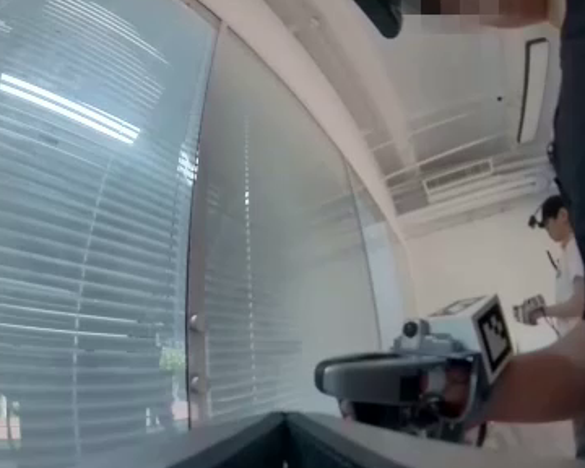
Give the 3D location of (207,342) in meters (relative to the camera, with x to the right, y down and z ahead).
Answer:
(-0.137, 0.171, 0.352)

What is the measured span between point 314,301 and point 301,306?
0.250 ft

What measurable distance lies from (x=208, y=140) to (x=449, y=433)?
642mm

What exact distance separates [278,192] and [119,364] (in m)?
0.60

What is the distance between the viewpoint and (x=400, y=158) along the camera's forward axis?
299.3 cm

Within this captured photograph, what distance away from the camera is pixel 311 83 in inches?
61.58

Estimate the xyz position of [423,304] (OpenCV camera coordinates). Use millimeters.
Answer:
(1663, 824, 2836)

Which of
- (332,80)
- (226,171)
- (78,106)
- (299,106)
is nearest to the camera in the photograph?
(78,106)

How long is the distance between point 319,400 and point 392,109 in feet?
8.90

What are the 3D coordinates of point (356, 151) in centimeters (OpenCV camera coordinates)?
(53.5, -69.7, 207.8)

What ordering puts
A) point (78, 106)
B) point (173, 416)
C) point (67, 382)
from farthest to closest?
point (78, 106) → point (173, 416) → point (67, 382)

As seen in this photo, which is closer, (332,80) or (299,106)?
(299,106)

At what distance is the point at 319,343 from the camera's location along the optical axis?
0.66m

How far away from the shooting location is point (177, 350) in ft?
1.05

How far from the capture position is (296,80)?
1300 millimetres

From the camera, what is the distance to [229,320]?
41.7 cm

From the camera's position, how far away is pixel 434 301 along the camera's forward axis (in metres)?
2.79

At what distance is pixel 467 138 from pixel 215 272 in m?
3.31

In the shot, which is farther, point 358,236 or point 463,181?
point 463,181

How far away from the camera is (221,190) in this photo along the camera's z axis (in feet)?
1.73

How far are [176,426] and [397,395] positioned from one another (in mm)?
316

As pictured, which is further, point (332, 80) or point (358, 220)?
point (332, 80)

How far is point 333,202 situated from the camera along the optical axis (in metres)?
1.15
